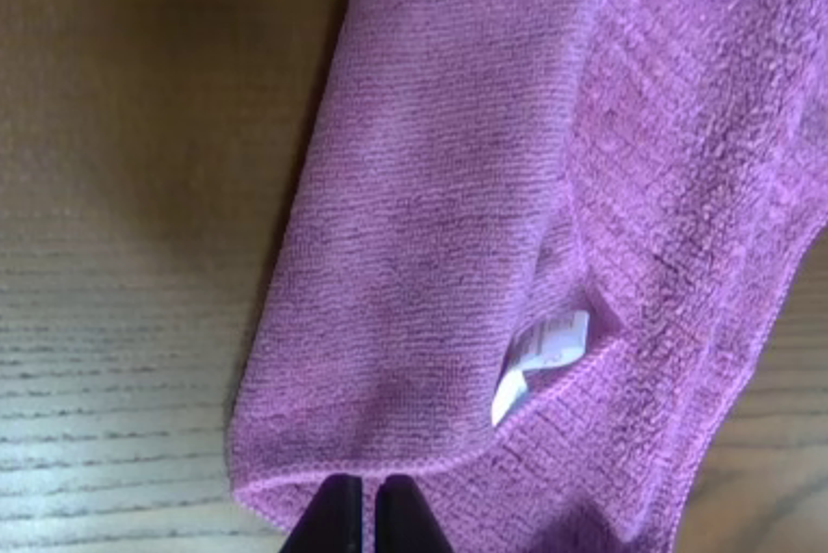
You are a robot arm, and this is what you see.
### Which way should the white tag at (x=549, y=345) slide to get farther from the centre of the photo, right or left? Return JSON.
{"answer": "right"}

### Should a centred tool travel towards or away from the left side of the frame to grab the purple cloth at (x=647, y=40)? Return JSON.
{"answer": "away from"}

